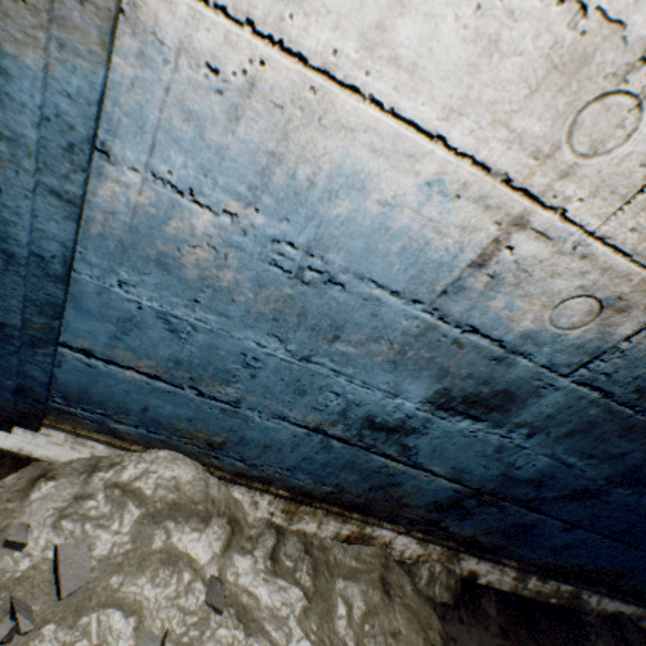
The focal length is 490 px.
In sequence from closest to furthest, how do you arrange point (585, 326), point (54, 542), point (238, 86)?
point (238, 86), point (585, 326), point (54, 542)

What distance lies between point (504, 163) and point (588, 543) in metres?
1.94

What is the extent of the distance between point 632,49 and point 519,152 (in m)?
0.20

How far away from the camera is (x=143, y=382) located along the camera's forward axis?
150cm

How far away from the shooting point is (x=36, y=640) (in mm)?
1256

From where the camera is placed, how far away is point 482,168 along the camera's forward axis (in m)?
1.01

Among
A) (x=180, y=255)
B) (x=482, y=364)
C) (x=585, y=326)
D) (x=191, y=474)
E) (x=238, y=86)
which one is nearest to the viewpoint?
(x=238, y=86)

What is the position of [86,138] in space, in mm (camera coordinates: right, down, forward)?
(-447, -340, 940)

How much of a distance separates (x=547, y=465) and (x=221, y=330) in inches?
48.6

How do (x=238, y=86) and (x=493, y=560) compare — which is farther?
(x=493, y=560)

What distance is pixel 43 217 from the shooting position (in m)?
1.06

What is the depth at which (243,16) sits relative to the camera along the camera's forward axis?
0.84 meters

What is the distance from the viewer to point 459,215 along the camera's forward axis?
1076 millimetres

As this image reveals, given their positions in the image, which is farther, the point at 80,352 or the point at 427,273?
the point at 80,352

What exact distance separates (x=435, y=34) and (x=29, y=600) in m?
1.72

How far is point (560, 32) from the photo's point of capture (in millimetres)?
855

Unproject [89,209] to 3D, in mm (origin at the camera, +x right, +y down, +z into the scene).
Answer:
(-517, -244, 1085)

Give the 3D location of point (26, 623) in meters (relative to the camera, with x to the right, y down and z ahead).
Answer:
(-0.84, 0.85, 1.24)

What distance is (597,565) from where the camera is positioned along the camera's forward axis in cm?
234

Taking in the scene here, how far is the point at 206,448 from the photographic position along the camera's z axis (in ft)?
5.78

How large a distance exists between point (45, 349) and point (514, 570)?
233 cm

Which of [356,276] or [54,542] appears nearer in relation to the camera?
[356,276]

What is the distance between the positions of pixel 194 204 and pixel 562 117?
713mm
